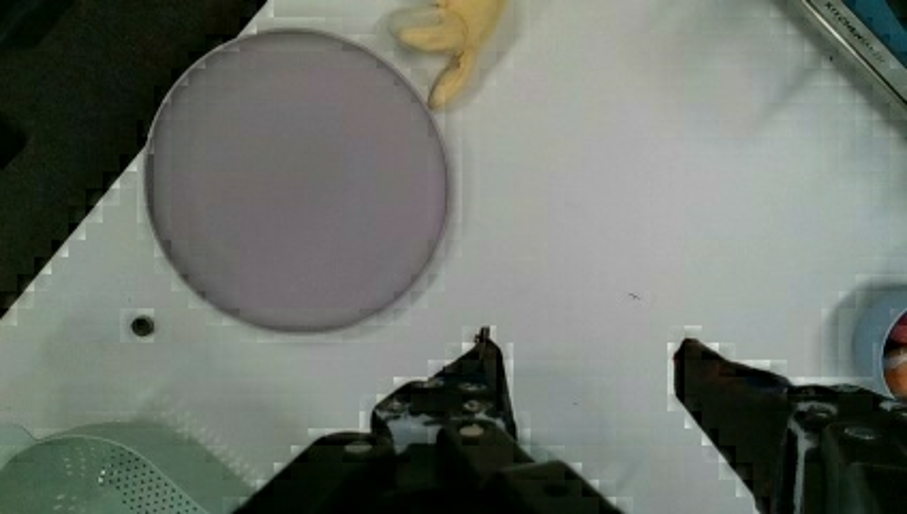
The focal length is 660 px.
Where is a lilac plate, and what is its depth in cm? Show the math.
Pixel: (298, 176)
Endpoints: (146, 180), (448, 180)
Size in the image = 448 - 146 = 302 px
Physical size ~ 21.0 cm
Depth = focal length * physical size / size in the image = 660 * 21.0 / 302 = 45.9 cm
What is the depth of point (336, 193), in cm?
47.7
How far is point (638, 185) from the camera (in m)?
0.511
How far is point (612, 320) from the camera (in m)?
0.505
